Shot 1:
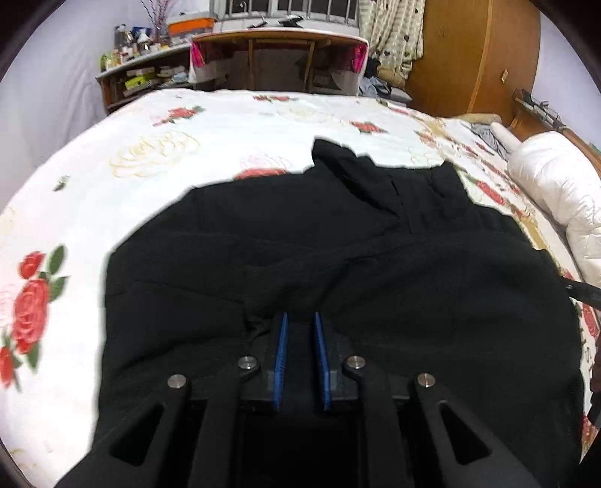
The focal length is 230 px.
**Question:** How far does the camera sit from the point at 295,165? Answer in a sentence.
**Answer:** The depth at the point at 295,165 is 12.6 inches.

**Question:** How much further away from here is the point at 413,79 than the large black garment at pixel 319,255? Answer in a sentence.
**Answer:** The depth gap between the large black garment at pixel 319,255 and the farther point at 413,79 is 40.0 inches.

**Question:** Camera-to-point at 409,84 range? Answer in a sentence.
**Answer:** The depth at the point at 409,84 is 48.1 inches.

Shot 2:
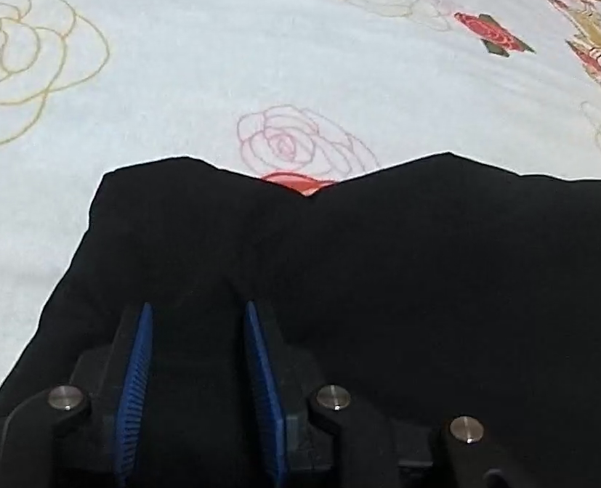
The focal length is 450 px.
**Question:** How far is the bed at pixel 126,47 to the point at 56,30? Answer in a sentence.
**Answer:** The real-world distance between the bed at pixel 126,47 and the point at 56,30 is approximately 2.2 inches.

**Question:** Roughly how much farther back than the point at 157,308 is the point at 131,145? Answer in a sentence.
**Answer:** Relative to the point at 157,308, the point at 131,145 is further back by 3.1 inches.

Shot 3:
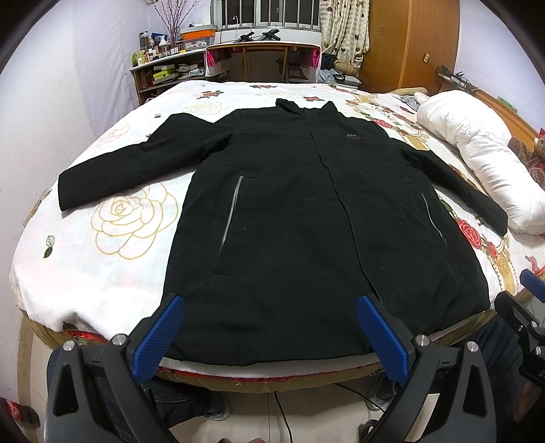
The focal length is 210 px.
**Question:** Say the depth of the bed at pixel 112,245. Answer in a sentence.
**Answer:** The distance between the camera and the bed at pixel 112,245 comes out to 10.6 inches.

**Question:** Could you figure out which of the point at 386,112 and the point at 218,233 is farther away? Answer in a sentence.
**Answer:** Of the point at 386,112 and the point at 218,233, the camera is farther from the point at 386,112.

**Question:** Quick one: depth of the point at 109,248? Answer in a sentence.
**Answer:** Relative to the camera, the point at 109,248 sits at a depth of 10.4 inches.

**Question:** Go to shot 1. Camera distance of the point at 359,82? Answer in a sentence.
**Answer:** The distance from the camera to the point at 359,82 is 32.2 inches.

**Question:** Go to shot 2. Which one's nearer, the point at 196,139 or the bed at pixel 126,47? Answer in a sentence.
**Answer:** When the point at 196,139 and the bed at pixel 126,47 are compared by distance to the camera, the closer is the point at 196,139.

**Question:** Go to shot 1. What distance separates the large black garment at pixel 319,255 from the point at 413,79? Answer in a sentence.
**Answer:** In the real scene, the large black garment at pixel 319,255 and the point at 413,79 are separated by 73.5 inches, point to point.

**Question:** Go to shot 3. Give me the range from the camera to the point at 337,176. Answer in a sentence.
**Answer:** Seen from the camera, the point at 337,176 lies at a depth of 13.4 inches.

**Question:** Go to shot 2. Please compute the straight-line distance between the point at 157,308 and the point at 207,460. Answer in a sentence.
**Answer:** The distance of the point at 157,308 from the point at 207,460 is about 1.8 inches.

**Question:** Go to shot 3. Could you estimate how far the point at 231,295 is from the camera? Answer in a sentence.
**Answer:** The point at 231,295 appears at a camera distance of 8.5 inches.

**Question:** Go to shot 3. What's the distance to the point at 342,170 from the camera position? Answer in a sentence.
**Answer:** The z-distance from the camera to the point at 342,170 is 14.0 inches.

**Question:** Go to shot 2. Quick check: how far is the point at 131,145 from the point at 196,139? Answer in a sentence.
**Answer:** Measured in 3D, the distance from the point at 131,145 to the point at 196,139 is 1.3 inches.

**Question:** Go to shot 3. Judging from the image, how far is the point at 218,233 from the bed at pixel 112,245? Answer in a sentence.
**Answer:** The distance from the point at 218,233 to the bed at pixel 112,245 is 7.3 inches.

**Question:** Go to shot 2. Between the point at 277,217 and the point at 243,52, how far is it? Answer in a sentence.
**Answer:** The distance separating the point at 243,52 and the point at 277,217 is roughly 6.8 inches.

